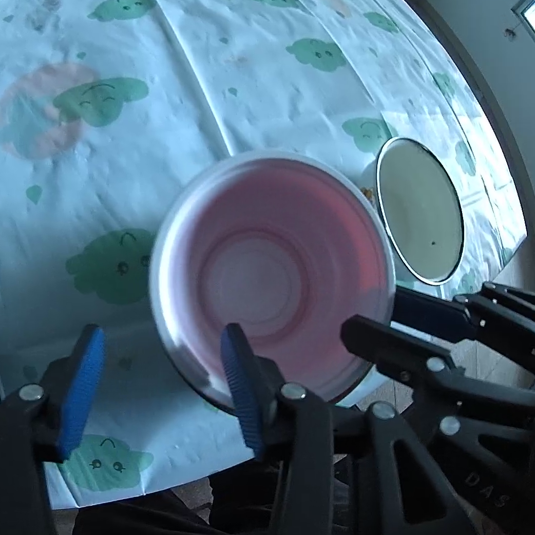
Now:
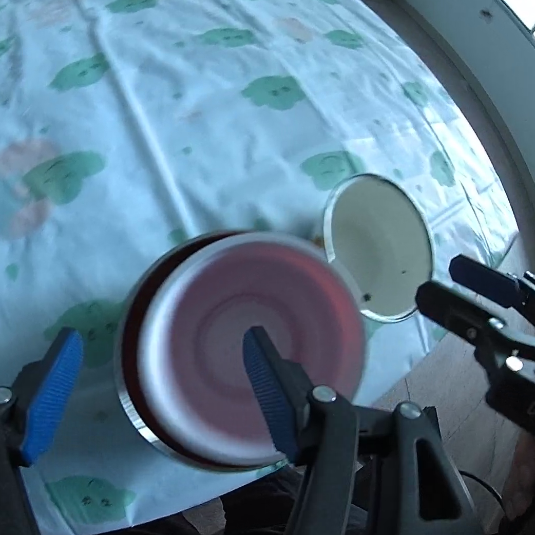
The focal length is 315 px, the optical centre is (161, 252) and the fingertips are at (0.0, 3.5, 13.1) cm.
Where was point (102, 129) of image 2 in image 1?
[146, 59]
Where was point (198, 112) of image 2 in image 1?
[244, 58]
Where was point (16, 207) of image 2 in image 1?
[44, 127]
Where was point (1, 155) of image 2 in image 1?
[31, 76]
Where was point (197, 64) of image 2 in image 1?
[243, 16]
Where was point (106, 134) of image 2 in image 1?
[150, 64]
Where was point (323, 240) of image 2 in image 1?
[372, 191]
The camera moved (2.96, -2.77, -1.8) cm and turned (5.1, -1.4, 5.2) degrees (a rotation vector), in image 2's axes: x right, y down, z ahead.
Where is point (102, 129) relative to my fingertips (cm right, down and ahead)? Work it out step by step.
Match in image 1: (146, 59)
Lens distortion: noticeable, but triangulation still works here
Without the rotation = (146, 59) rotated by (-5.1, 1.4, -5.2) degrees = (139, 98)
Shift in x = 139 - 102 = 37 px
Pixels from centre = 139 - 161 = -22 px
Depth = (focal length * move right - pixels from centre * move ahead) / shift = (315 * 2.96 - (-22) * (-1.8)) / 37 = (932.4 - 39.6) / 37 = 892.8 / 37 = 24.1 cm
Right of the camera ~ -4.8 cm
Down from the camera ~ -10.2 cm
Offset = (right, down, depth) - fingertips = (-4.8, -10.2, 24.1) - (0.0, 3.5, 13.1) = (-4.8, -13.7, 11.0) cm
Between the fingers? no
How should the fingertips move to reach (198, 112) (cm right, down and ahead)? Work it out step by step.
Match in image 1: (244, 58)
Lens distortion: too large to triangulate
Depth ~ 25.1 cm
Right of the camera ~ 3.2 cm
Down from the camera ~ -12.1 cm
Offset = (right, down, depth) - fingertips = (3.2, -12.1, 25.1) - (0.0, 3.5, 13.1) = (3.2, -15.6, 12.0) cm
Between the fingers? no
